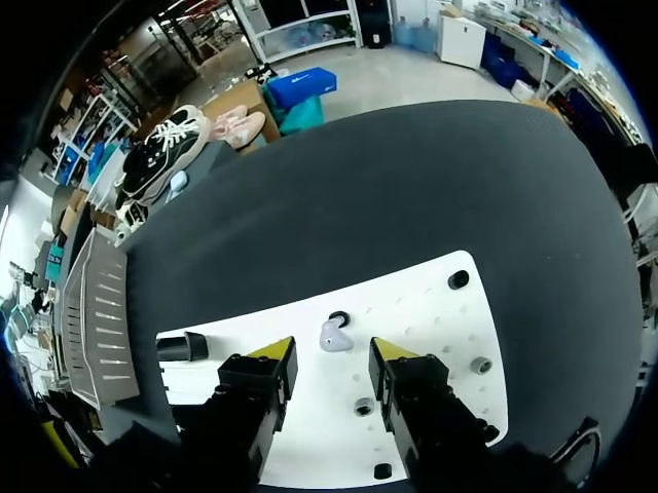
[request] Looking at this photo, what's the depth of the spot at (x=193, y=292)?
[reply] 175 mm
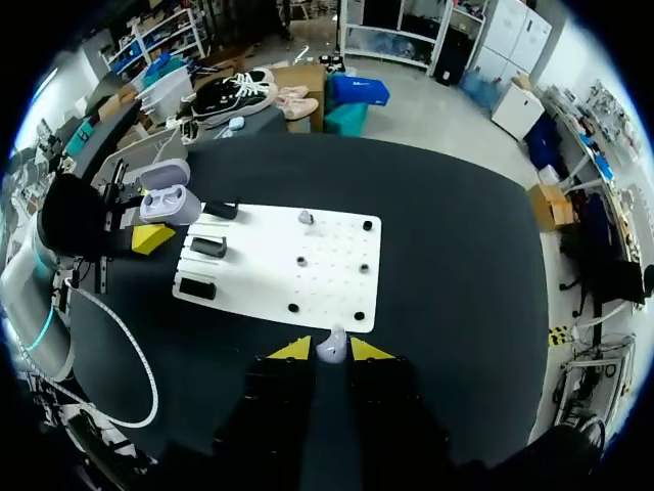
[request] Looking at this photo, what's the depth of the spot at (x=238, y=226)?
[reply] 296 mm
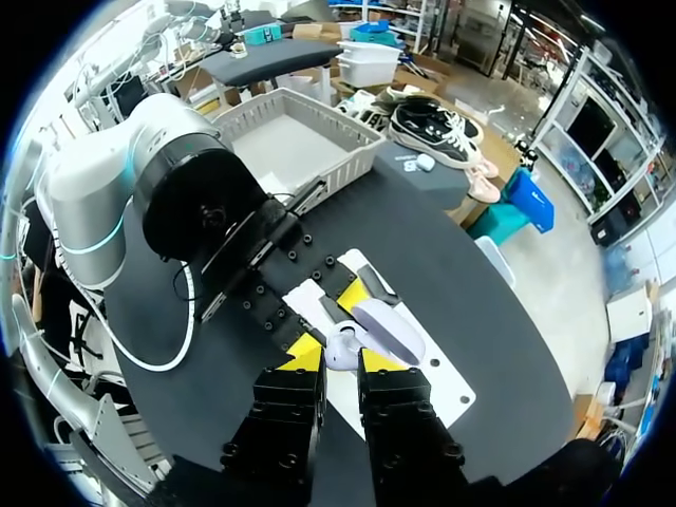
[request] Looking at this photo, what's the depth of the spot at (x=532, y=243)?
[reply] 1231 mm
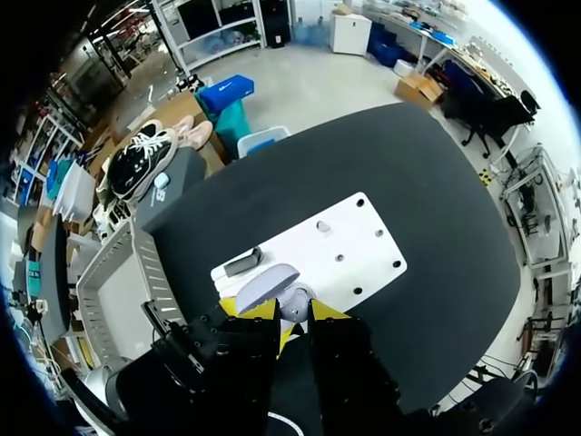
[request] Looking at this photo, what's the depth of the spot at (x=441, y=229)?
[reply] 301 mm
